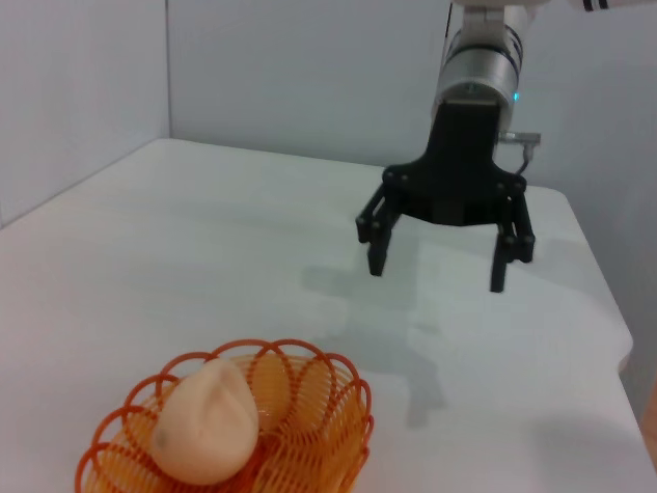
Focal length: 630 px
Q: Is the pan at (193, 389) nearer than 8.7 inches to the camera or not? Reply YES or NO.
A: I don't see the pan anywhere in the frame.
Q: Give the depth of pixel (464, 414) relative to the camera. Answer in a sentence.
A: Pixel (464, 414) sits about 16.9 inches away.
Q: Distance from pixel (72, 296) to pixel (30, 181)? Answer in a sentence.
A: It's about 7.7 inches.
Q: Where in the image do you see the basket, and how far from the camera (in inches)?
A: (298, 445), 14.3 inches
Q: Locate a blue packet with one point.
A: I can't spot any blue packet.
